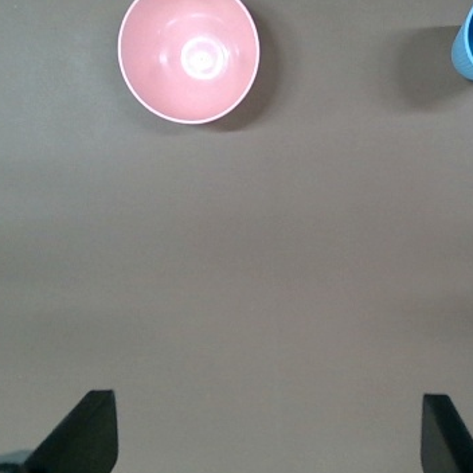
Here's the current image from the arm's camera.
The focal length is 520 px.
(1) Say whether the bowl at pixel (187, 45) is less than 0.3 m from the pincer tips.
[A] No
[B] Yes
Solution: [A]
